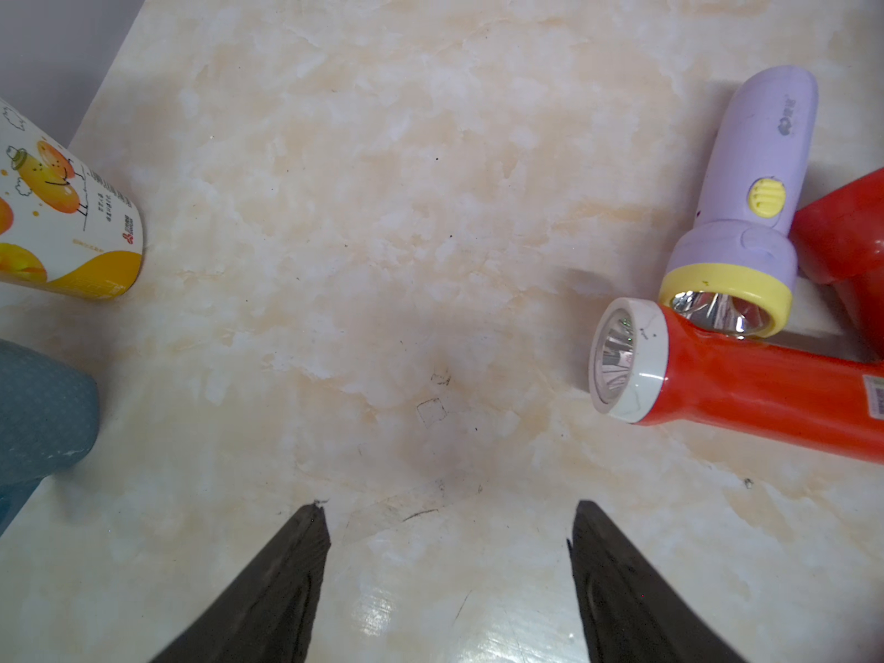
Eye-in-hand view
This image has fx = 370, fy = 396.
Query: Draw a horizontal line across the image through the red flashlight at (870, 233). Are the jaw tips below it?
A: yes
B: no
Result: A
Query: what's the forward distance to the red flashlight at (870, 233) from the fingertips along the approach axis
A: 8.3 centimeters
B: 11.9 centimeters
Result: A
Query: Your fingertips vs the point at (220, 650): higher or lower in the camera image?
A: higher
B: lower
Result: A
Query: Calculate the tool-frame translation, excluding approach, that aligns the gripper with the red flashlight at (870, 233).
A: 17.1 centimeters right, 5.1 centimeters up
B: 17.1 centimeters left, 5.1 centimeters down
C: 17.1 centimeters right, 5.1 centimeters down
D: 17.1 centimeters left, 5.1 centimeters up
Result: A
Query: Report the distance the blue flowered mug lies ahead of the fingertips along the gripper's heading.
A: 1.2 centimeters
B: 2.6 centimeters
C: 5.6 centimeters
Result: C
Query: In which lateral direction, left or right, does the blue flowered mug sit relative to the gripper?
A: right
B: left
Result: B
